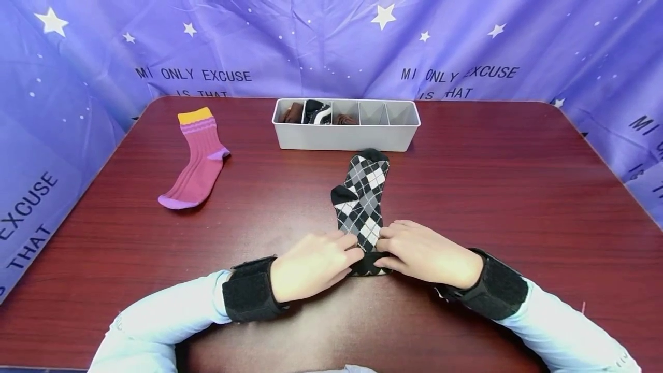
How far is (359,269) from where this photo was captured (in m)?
0.348

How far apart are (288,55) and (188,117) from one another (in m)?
0.273

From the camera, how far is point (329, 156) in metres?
0.499

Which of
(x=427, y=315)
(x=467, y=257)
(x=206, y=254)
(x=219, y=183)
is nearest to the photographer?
(x=467, y=257)

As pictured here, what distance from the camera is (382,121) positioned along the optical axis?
521 millimetres

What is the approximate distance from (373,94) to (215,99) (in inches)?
15.93

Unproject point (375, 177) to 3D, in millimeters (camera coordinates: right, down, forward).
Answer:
(98, -19, 463)

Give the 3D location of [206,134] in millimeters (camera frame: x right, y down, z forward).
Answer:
(-256, -126, 532)

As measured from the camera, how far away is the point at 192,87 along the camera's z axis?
60.4 cm

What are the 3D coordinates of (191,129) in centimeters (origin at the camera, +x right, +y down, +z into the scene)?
(-29.2, -13.9, 53.9)

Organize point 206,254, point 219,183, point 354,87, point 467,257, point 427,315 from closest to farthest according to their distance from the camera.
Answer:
point 467,257 < point 427,315 < point 206,254 < point 219,183 < point 354,87

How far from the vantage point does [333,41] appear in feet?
1.582

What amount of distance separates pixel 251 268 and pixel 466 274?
9.06 inches

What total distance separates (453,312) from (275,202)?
32.6 cm

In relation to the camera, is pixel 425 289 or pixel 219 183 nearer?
pixel 425 289

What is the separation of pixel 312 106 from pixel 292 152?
0.365 feet

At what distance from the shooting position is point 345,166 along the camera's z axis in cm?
48.1

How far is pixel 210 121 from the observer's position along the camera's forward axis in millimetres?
555

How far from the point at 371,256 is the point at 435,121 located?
1.364 feet

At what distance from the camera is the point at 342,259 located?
276 mm

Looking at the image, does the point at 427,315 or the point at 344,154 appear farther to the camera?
the point at 344,154

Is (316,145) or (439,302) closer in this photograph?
(439,302)

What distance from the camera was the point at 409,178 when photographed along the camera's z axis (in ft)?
1.537
